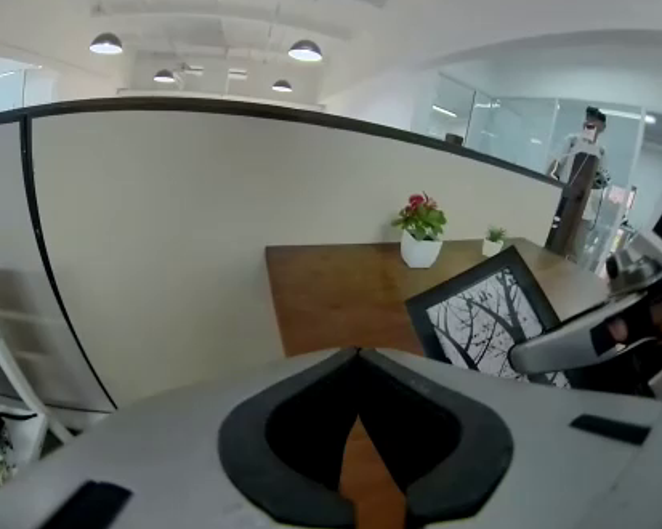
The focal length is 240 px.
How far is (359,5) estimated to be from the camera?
7.959ft

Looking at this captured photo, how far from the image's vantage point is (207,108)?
34.5 centimetres

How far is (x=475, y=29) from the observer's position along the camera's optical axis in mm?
1516

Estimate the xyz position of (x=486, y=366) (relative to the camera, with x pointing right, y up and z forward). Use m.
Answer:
(0.124, -0.087, 0.171)

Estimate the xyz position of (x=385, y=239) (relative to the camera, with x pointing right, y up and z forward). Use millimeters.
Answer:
(135, 61, 588)

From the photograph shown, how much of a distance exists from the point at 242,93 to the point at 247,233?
18.657 feet

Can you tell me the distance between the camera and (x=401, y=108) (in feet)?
9.568

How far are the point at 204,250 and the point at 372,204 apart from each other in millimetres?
373

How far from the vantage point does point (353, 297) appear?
38.2 centimetres

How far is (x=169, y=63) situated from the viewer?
11.814 ft

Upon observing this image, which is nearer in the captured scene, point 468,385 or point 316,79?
point 468,385

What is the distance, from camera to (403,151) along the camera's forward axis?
0.494 metres

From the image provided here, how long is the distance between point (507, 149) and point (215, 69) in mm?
6023

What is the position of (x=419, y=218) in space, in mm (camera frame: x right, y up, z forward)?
(178, 90, 461)

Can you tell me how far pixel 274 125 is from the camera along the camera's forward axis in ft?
1.287

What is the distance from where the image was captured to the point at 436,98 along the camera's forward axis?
287.6cm

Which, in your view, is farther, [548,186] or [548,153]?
[548,153]

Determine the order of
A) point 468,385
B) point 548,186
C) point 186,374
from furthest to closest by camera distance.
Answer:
point 548,186 > point 186,374 > point 468,385

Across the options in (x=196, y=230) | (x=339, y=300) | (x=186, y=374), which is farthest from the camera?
(x=186, y=374)

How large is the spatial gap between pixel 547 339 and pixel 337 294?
0.290 meters

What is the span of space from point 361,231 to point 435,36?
10.528 ft

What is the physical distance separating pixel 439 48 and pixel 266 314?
10.823 ft

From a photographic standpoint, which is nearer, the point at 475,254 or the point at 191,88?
the point at 475,254
